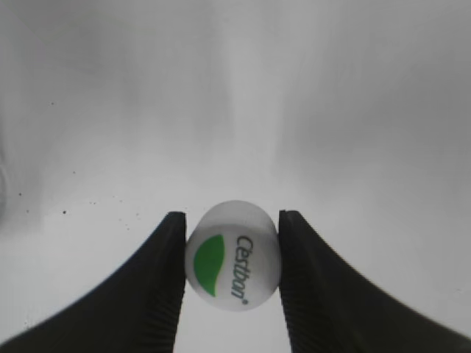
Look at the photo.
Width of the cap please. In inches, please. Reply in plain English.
Around 1.1 inches across.
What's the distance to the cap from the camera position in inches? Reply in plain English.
Depth: 4.1 inches.
